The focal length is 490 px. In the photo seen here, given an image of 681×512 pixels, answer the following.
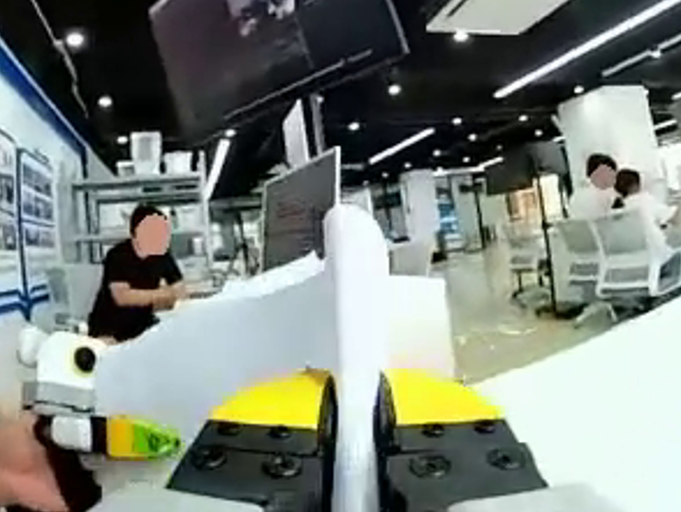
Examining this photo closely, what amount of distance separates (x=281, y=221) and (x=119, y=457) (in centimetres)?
71.5

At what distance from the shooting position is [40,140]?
12.162ft

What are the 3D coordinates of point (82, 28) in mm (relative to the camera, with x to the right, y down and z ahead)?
(-2142, -1736, 3265)

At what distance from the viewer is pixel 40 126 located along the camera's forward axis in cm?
366.9

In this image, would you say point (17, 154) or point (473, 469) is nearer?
point (473, 469)

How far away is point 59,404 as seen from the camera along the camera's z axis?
0.327m

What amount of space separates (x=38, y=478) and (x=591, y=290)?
3.559 m

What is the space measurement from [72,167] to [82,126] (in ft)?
1.708

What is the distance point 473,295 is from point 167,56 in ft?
15.752

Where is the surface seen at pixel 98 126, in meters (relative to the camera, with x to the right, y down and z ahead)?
(-3.018, -1.479, 5.379)

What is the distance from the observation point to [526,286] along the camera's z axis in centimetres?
499.3

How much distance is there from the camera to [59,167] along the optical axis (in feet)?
14.011

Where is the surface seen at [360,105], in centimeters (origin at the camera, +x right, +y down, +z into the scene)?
(21.7, -166.0, 522.9)

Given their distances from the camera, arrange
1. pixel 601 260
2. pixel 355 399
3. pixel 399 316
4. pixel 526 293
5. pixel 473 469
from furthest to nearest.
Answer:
pixel 526 293, pixel 601 260, pixel 399 316, pixel 355 399, pixel 473 469

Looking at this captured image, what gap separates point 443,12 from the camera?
316.6cm

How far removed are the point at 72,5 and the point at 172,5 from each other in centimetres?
285.5

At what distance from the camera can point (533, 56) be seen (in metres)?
4.638

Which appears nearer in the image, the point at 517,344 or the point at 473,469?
the point at 473,469

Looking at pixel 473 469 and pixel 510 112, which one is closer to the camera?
pixel 473 469

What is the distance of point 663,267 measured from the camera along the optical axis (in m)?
2.582

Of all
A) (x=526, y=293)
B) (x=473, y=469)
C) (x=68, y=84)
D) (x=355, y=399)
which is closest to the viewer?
(x=473, y=469)

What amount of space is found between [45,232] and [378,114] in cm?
364.6

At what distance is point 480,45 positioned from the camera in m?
4.325
